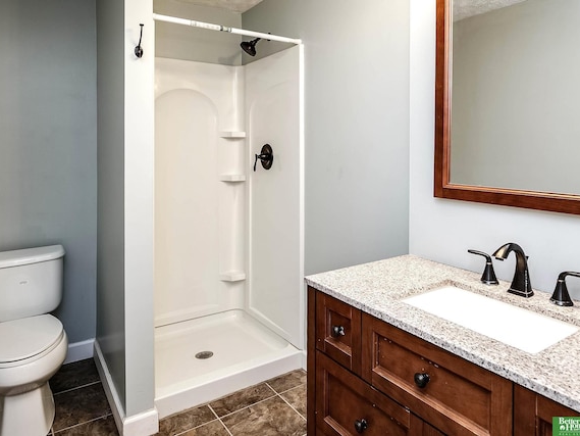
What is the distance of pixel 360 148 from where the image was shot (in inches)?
81.7

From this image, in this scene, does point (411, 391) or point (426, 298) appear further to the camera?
point (426, 298)

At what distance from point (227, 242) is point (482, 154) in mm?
2142

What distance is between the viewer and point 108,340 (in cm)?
240

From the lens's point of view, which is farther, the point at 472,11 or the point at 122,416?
the point at 122,416

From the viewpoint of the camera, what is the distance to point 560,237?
129cm

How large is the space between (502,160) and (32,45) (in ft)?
8.56

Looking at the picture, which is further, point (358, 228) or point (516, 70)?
point (358, 228)

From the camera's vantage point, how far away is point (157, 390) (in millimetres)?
2196

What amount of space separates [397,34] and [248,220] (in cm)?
175

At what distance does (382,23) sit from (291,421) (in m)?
1.94

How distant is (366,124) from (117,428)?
190 cm

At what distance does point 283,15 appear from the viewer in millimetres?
2617

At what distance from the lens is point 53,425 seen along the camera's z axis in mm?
2112

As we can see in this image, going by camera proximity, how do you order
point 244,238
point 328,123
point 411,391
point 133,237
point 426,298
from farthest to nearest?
point 244,238, point 328,123, point 133,237, point 426,298, point 411,391

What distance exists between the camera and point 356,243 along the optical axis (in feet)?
7.09

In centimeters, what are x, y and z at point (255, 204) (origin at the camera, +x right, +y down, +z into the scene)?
(-25, -10, 307)

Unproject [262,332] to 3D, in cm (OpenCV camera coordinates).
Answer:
(-20, 82, 302)

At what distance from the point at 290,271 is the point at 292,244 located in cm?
18

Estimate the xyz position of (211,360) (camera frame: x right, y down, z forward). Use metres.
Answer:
(-0.50, 0.91, 2.69)

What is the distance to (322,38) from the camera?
228 centimetres

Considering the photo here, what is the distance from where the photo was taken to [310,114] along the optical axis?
2424mm

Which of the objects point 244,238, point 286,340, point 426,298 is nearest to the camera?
point 426,298
